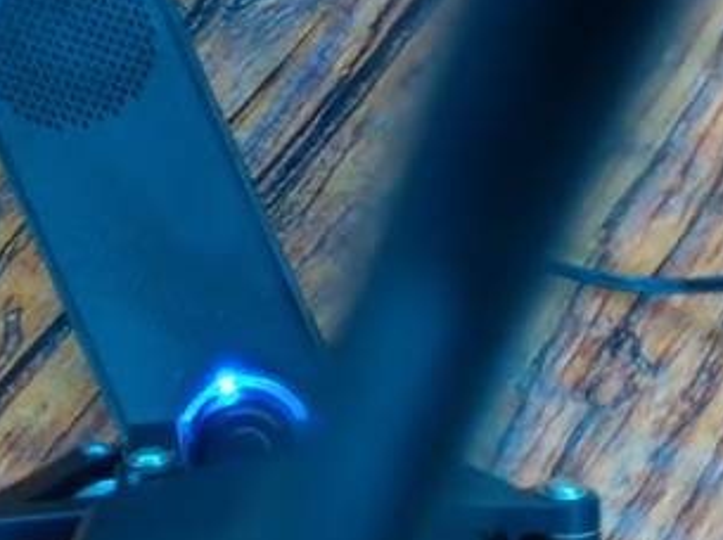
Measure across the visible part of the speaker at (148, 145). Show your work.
True size ≈ 5.7 cm
Opposite edges: (20, 201), (218, 115)
Apparent size = √((218 - 20)² + (201 - 115)²) = 216 px
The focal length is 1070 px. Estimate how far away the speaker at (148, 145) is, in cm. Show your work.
Distance from the camera = focal length × true size / apparent size = 1070 × 5.7 / 216 = 28.2 cm
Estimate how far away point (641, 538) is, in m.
0.34
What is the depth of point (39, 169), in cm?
28.1
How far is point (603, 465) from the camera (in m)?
0.34
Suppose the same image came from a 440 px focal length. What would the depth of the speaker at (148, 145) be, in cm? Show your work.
Distance from the camera = focal length × true size / apparent size = 440 × 5.7 / 216 = 11.6 cm
